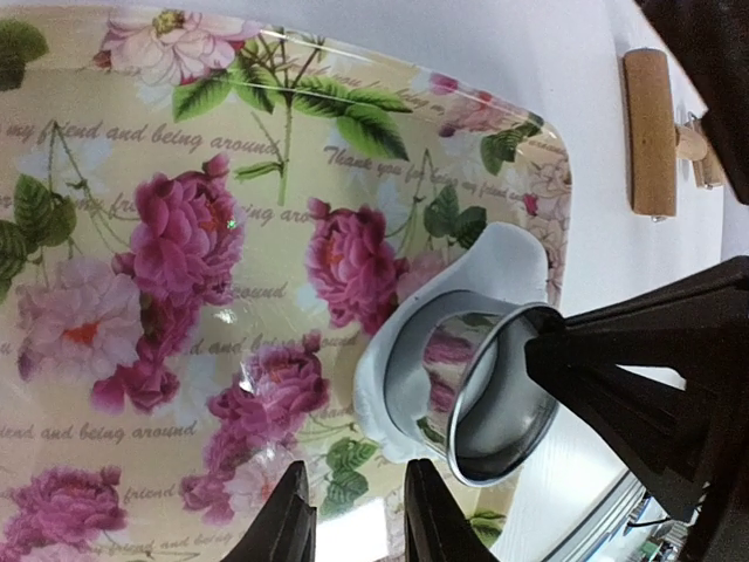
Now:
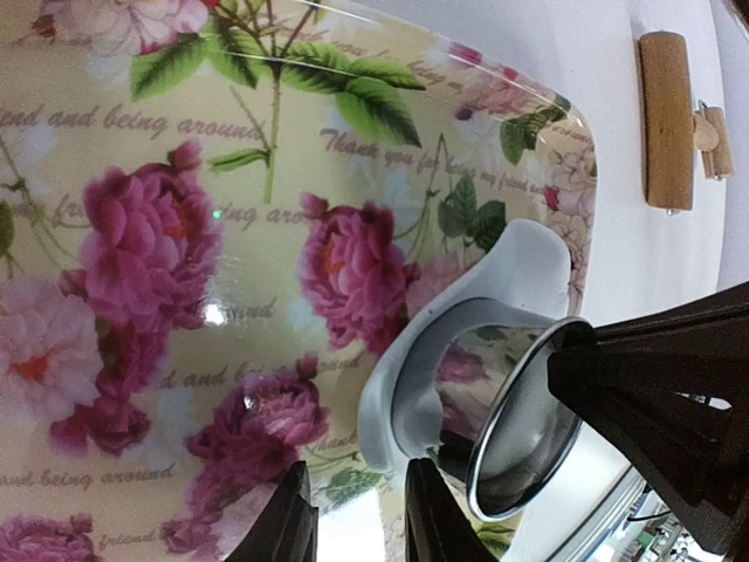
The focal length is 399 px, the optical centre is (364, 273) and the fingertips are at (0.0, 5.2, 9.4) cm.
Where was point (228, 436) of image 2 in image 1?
[243, 399]
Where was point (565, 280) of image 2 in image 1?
[543, 277]
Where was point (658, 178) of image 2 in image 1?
[642, 187]
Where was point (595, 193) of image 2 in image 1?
[570, 199]
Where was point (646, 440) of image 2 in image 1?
[616, 418]
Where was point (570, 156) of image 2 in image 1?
[547, 166]
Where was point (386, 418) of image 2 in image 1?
[379, 391]
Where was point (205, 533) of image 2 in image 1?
[219, 490]
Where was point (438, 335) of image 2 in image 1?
[424, 320]
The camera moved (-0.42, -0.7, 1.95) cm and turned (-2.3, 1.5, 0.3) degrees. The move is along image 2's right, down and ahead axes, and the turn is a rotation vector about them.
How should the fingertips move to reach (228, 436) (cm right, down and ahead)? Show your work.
Match in image 1: (243, 399)
Lens distortion: too large to triangulate
Depth by eye ≈ 8.4 cm
Right of the camera ≈ -3.1 cm
Down from the camera ≈ 3.8 cm
From the fingertips = (right, down, depth) − fingertips = (-3.1, 3.8, 8.4) − (0.0, 5.2, 9.4) = (-3.1, -1.4, -1.0) cm
Between the fingers? maybe
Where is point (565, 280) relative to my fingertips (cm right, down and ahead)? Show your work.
Match in image 1: (543, 277)
Lens distortion: too large to triangulate
Depth by eye ≈ 12.8 cm
Right of the camera ≈ 7.1 cm
Down from the camera ≈ 0.2 cm
From the fingertips = (right, down, depth) − fingertips = (7.1, 0.2, 12.8) − (0.0, 5.2, 9.4) = (7.1, -5.0, 3.4) cm
Between the fingers? no
